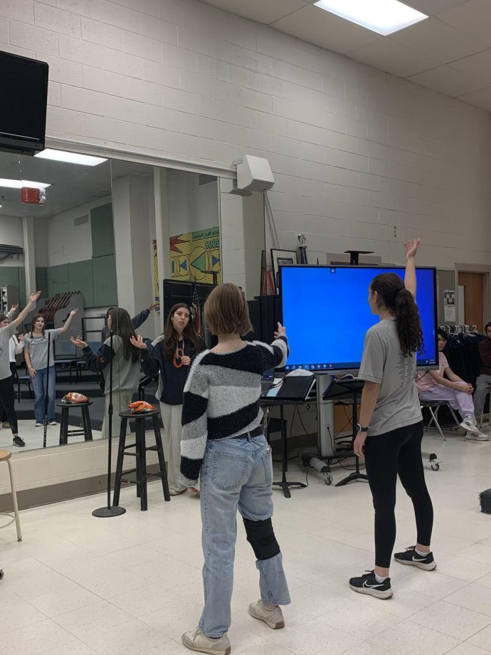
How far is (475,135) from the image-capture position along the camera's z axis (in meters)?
8.49

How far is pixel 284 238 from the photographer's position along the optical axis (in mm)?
6024

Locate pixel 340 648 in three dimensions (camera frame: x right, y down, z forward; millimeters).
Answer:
(367, 1237, 2390)

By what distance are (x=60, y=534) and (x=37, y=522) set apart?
0.32 metres

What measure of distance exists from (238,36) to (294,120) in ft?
3.00

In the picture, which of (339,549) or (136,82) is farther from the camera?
(136,82)

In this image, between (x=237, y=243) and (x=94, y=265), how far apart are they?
4.48 feet

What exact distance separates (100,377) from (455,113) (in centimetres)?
595

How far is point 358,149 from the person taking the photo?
6.83 meters

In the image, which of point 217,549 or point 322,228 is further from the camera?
point 322,228

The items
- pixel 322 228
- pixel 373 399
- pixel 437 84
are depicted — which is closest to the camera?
pixel 373 399

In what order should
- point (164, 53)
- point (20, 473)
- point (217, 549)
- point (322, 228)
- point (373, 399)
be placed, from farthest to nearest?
point (322, 228) → point (164, 53) → point (20, 473) → point (373, 399) → point (217, 549)

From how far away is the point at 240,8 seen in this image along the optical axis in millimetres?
5601

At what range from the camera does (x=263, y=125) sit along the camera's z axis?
5.89 metres

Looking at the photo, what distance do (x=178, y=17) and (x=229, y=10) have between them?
595 mm

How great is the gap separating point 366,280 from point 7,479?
309cm

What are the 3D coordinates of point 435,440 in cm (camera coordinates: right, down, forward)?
(200, 119, 661)

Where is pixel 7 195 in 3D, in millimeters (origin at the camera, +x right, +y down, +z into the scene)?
(-1595, -882, 4269)

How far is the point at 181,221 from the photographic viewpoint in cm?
526

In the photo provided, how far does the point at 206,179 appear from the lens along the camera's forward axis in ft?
17.8

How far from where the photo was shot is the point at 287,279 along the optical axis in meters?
4.83

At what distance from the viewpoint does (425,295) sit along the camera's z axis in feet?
17.1

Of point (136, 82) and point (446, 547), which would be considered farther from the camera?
point (136, 82)
